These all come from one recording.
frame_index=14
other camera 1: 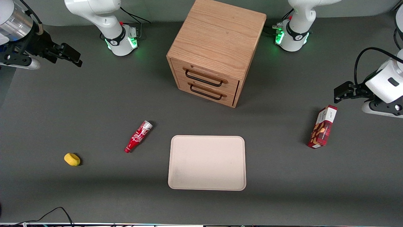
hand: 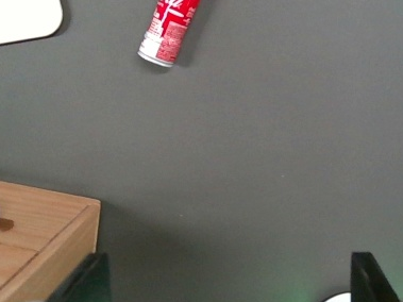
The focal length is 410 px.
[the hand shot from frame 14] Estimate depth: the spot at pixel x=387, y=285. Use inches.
4 inches
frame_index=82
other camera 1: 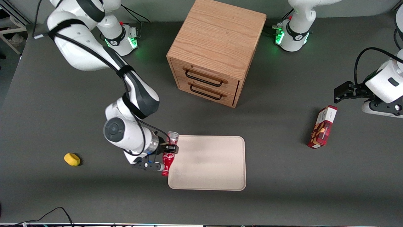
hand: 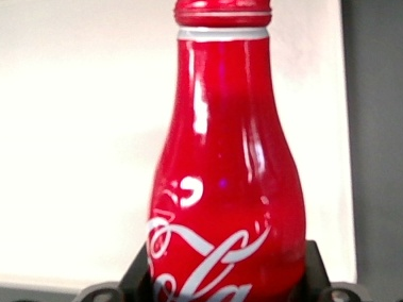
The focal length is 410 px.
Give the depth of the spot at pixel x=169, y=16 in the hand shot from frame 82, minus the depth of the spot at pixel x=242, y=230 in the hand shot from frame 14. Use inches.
-15 inches
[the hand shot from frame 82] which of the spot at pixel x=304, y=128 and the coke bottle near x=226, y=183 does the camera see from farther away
The spot at pixel x=304, y=128
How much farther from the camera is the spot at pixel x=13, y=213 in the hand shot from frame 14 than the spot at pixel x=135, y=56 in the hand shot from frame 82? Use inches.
12 inches
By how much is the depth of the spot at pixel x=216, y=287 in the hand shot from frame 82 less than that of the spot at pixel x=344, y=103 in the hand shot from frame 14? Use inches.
20 inches
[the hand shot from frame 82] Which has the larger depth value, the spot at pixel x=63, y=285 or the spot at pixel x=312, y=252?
The spot at pixel x=63, y=285
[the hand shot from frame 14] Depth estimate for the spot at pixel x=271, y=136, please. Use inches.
25 inches
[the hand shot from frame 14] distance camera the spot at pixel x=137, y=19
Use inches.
24 inches
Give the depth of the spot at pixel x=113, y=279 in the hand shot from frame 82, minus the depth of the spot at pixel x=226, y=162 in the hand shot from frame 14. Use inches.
-11 inches
